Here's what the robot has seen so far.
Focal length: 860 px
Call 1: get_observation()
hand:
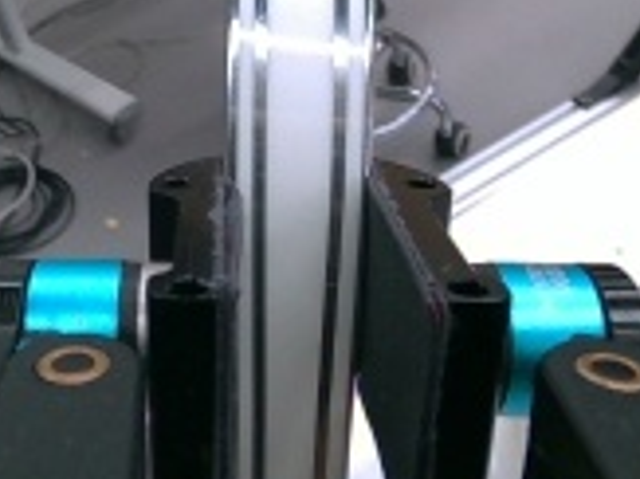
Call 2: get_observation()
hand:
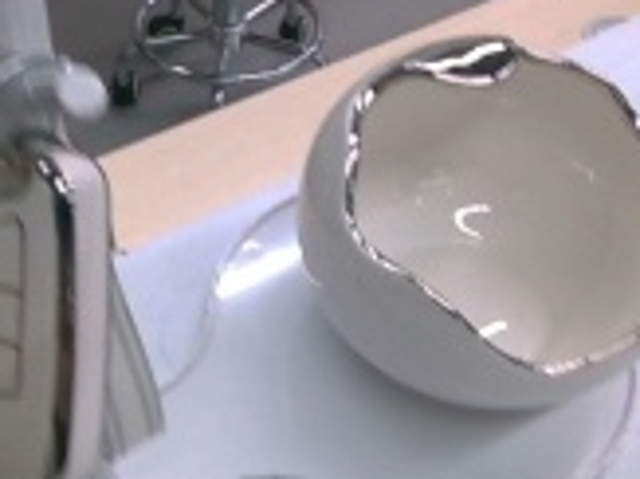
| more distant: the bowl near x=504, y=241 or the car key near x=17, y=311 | The bowl |
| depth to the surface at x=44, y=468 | 0.159 m |
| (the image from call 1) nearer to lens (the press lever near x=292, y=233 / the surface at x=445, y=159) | The press lever near x=292, y=233 |
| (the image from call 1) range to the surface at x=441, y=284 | 0.078 m |
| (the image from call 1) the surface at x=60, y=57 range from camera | 1.768 m |
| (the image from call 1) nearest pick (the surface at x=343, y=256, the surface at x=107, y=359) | The surface at x=107, y=359 |
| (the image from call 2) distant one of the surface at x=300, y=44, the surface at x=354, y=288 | The surface at x=300, y=44 |
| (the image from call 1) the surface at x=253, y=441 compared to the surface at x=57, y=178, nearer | The surface at x=253, y=441 |
